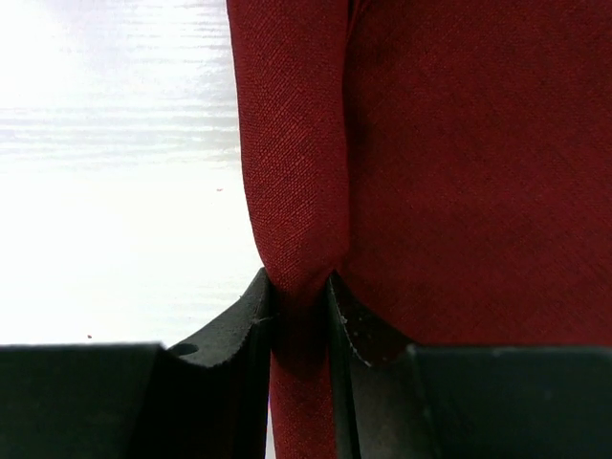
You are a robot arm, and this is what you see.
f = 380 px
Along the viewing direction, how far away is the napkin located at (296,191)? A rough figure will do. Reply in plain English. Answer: It's about 12 cm away.
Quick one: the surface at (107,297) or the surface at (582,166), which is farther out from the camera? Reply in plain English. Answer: The surface at (107,297) is farther.
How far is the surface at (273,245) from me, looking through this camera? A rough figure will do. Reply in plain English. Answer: Close to 13 cm.
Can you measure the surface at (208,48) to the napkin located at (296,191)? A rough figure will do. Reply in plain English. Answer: That's roughly 7 cm.
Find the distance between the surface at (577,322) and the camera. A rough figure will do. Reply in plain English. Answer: The camera is 15 cm from the surface at (577,322).
